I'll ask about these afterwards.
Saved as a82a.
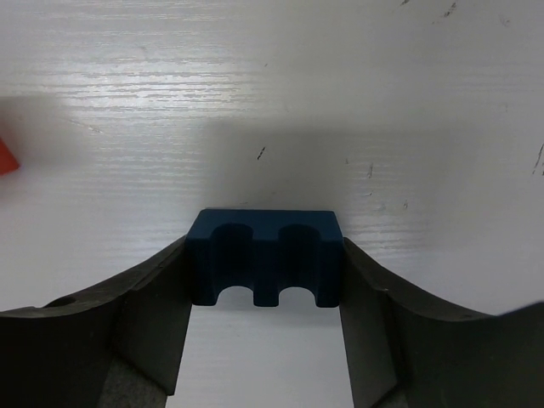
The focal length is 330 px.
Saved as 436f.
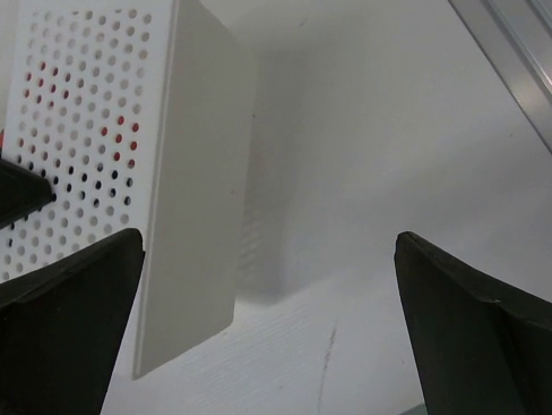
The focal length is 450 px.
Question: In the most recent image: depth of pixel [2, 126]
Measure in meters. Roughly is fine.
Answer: 0.43 metres.

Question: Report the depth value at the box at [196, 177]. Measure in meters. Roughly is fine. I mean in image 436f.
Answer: 0.25 metres.

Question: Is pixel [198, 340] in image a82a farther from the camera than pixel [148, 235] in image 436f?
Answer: No.

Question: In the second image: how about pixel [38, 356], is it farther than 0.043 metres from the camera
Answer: Yes.

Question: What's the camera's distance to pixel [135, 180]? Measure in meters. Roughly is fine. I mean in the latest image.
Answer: 0.22 metres.

